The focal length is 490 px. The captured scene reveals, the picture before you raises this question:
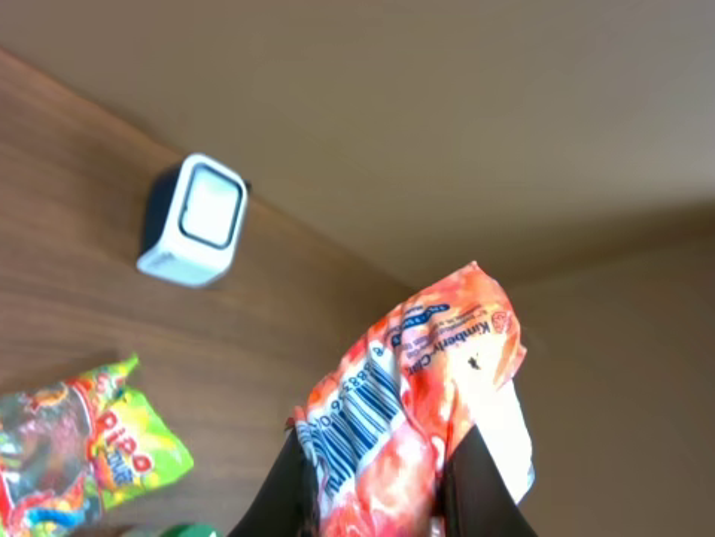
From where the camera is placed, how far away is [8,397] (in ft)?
1.258

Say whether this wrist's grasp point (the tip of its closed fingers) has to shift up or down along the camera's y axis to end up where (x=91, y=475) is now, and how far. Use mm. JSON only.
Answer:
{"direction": "down", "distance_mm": 134}

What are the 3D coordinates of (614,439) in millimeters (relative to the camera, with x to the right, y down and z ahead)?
(485, 322, 878)

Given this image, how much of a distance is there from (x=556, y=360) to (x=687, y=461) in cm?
28.7

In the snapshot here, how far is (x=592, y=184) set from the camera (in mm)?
745

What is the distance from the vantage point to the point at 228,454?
54.8 cm

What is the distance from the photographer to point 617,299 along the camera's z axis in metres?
0.934

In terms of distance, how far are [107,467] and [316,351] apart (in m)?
0.356

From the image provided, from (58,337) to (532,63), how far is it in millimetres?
548

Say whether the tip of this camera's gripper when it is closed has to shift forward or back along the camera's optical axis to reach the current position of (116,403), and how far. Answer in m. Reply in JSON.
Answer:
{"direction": "forward", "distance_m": 0.348}

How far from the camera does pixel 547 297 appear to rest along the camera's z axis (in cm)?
104.3

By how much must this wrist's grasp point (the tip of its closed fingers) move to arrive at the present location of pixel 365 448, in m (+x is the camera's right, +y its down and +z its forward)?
(-0.003, -0.007, -0.022)

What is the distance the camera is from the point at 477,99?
57.1 centimetres

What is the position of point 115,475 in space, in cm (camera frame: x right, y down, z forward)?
(-20.2, 17.3, 41.4)

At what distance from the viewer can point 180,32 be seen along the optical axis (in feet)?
1.559

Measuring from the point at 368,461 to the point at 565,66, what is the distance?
0.572 metres

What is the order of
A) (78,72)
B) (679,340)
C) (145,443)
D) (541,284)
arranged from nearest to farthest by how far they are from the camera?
1. (145,443)
2. (78,72)
3. (679,340)
4. (541,284)

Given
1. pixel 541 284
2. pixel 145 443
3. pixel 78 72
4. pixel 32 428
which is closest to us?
pixel 32 428

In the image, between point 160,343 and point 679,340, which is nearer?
point 160,343

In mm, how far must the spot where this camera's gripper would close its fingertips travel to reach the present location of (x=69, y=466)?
385

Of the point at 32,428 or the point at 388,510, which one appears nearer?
the point at 388,510

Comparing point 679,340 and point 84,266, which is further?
point 679,340

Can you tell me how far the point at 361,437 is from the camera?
0.074m

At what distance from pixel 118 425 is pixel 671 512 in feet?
2.862

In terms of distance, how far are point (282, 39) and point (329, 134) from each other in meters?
0.150

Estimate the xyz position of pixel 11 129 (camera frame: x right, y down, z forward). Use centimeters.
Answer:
(-32.0, -12.9, 46.4)

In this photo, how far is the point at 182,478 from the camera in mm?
495
